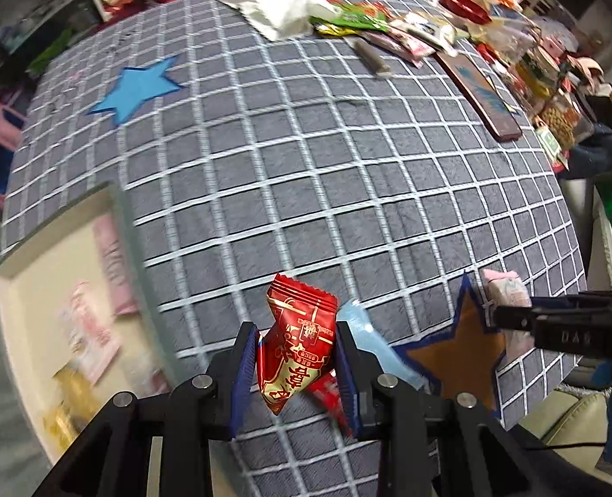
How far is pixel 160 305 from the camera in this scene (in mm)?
186

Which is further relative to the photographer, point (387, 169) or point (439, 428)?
point (387, 169)

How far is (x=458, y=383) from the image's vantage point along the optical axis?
0.195 meters

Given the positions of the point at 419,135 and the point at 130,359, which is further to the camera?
the point at 419,135

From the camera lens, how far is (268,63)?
0.248 metres

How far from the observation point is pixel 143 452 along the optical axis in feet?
0.160

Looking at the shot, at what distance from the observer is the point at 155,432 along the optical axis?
0.185 ft

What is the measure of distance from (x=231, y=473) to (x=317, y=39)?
469mm

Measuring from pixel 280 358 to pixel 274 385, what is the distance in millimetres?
12

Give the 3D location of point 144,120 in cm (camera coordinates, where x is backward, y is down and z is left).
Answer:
(-22.0, -13.5, 16.4)

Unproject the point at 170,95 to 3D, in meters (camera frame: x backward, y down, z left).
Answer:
(-0.229, -0.166, 0.143)

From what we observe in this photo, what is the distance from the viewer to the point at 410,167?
0.234m

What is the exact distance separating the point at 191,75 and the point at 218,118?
84 mm

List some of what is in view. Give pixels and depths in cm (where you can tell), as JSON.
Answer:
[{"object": "brown tray", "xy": [481, 90], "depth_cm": 27.4}, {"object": "white bag", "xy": [283, 11]}, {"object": "pale open box", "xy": [36, 314]}]

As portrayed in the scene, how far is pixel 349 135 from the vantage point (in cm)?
23.4

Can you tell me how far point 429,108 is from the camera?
0.842 ft

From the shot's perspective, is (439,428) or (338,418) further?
(338,418)

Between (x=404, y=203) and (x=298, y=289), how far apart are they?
154mm
